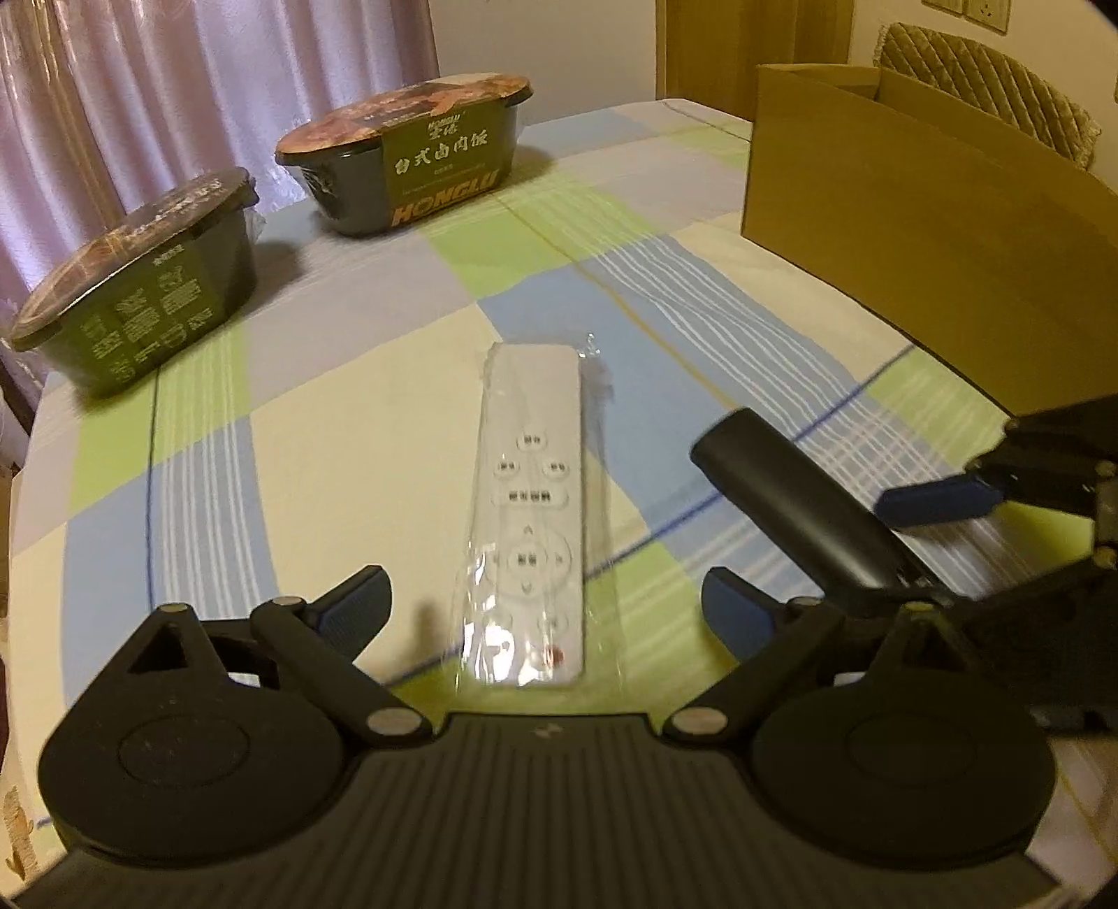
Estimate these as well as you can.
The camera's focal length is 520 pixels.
Should a planner that only sees the left half of the picture be able to grasp the open cardboard box at (908, 196)?
no
Looking at a transparency of this image from the side where it reads correctly, is the open cardboard box at (908, 196) to the right or left?
right
